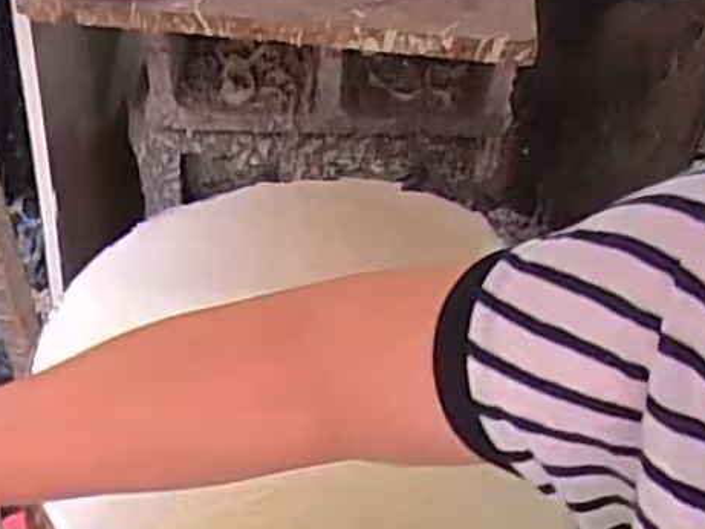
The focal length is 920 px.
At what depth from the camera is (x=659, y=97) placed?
1.301 metres

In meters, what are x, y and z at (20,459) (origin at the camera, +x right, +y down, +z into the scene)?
(-0.144, 0.084, 0.402)

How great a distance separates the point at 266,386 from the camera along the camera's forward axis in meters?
0.387

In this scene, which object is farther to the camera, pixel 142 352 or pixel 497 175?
pixel 497 175

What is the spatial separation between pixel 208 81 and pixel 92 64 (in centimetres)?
11.9

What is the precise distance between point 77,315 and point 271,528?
212 millimetres

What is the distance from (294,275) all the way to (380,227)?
0.261 ft

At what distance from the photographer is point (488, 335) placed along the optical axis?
1.035 feet

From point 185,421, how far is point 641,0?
0.955m

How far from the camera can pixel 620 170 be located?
1412mm

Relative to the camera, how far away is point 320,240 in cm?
70.5

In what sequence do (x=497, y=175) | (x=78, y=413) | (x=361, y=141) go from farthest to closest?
(x=497, y=175) > (x=361, y=141) > (x=78, y=413)

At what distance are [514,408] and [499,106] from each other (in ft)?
2.143

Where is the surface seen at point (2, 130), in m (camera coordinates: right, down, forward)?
(-0.649, -0.248, 1.683)

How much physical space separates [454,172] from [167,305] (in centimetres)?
46.0

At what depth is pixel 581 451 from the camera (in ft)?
1.006

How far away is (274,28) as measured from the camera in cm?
72.4

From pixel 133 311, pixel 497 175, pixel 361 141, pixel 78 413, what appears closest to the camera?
pixel 78 413

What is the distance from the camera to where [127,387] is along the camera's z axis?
40.0 centimetres

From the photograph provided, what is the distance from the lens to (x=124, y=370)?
1.324ft

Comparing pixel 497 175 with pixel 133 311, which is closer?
pixel 133 311

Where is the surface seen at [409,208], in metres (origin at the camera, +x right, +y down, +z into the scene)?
(0.044, -0.045, 0.729)
